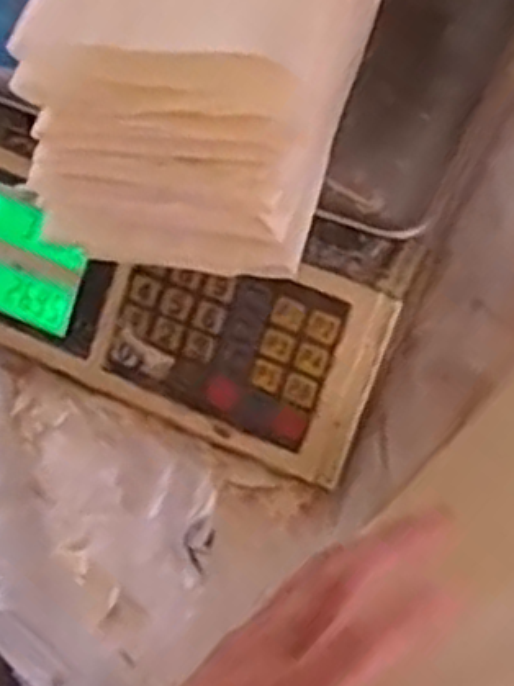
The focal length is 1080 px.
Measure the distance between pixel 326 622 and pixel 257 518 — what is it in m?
0.120

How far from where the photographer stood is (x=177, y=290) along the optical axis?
51.5cm

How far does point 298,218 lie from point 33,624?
0.751 feet

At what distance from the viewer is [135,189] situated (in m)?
0.442

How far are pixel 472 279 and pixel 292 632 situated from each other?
237 mm

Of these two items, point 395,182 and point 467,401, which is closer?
point 395,182

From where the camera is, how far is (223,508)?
514 mm

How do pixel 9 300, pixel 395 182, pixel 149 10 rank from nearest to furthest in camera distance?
1. pixel 149 10
2. pixel 395 182
3. pixel 9 300

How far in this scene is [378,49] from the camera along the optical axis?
529 mm

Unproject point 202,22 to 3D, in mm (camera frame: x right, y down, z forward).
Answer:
(-21, -120, 402)

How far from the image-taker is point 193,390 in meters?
0.523

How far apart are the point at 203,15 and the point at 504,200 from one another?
24.2cm

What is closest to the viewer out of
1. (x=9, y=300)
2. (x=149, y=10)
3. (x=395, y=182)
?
(x=149, y=10)

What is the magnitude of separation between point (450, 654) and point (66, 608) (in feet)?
0.602

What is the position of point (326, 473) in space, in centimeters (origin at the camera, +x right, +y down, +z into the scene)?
(3.2, 6.1, 51.2)

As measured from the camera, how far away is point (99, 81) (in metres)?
0.412

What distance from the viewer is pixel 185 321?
517mm

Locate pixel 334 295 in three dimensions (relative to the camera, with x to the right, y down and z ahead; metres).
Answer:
(0.035, -0.022, 0.493)

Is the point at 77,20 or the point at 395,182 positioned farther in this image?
the point at 395,182

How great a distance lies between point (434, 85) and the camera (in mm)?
514

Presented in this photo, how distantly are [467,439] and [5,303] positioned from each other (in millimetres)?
240

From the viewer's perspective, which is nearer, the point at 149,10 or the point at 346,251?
the point at 149,10

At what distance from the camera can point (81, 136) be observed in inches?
17.08
